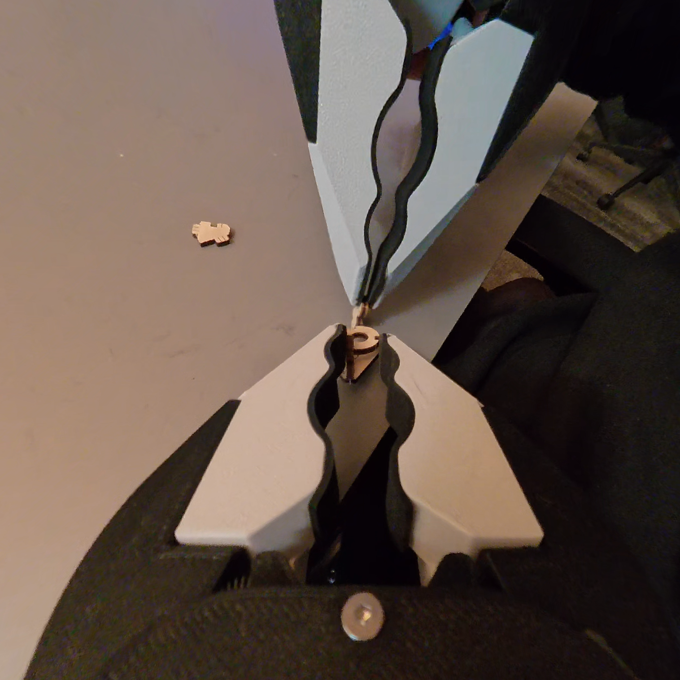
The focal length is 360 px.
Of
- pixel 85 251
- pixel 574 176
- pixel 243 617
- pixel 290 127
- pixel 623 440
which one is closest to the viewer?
pixel 243 617

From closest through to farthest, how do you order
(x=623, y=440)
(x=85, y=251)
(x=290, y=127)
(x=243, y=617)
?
(x=243, y=617) < (x=623, y=440) < (x=85, y=251) < (x=290, y=127)

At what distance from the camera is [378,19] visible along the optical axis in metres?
0.108

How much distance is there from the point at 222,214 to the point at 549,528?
195mm

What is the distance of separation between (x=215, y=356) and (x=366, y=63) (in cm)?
11.4

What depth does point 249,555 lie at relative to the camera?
61mm

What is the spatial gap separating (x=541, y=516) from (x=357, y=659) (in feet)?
0.135

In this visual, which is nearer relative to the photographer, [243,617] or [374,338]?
[243,617]

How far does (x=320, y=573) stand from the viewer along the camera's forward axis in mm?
119

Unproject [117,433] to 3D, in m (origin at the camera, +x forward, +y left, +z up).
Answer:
(0.131, 0.078, -0.034)

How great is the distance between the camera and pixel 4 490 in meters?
0.117

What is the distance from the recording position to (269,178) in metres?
0.221

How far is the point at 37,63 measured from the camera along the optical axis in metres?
0.228

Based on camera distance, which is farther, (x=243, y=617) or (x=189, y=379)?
(x=189, y=379)

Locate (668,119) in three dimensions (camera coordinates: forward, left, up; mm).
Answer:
(263, -243, 161)

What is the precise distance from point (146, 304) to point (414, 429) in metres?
0.130

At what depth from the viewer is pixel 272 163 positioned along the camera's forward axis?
22.8cm

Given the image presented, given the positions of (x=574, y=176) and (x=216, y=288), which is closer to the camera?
(x=216, y=288)

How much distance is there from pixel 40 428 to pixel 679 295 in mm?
257

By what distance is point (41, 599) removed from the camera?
10.4 centimetres

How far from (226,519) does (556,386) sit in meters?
0.143

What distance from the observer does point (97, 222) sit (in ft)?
0.586

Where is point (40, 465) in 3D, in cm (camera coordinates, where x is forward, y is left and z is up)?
(12.2, 9.6, -4.2)
